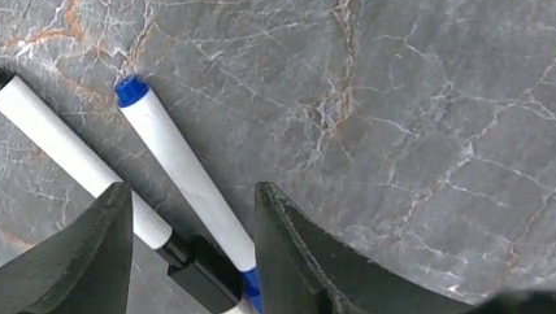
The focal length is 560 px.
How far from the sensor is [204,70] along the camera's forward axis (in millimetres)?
150

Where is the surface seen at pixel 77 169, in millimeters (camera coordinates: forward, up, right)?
(156, -4, -58)

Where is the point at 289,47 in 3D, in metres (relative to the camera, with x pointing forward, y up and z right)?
(0.148, 0.029, 0.002)

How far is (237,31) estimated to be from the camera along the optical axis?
0.144 m

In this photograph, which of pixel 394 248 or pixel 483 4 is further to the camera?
pixel 394 248

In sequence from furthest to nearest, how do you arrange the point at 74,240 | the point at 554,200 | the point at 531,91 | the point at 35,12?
the point at 554,200, the point at 531,91, the point at 35,12, the point at 74,240

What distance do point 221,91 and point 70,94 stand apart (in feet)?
0.140

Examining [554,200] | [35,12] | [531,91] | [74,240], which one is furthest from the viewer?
[554,200]

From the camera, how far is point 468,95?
0.159 meters

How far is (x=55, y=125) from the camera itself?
15.0 centimetres

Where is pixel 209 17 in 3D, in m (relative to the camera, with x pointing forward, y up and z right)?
(0.141, 0.036, -0.018)

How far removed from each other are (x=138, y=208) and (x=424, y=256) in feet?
0.307

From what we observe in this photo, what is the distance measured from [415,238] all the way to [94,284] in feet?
0.403

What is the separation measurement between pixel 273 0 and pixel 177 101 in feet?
0.128

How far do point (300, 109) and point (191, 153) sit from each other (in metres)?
0.034

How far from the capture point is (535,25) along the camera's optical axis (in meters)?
0.148

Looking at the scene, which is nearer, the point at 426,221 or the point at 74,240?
the point at 74,240

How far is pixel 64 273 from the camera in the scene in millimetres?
83

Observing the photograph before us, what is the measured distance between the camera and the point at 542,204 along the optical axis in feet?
0.595

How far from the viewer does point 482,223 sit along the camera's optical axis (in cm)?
18.5

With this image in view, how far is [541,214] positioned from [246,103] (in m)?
0.098

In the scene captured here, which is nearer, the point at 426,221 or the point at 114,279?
the point at 114,279

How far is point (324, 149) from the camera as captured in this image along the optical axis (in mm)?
166
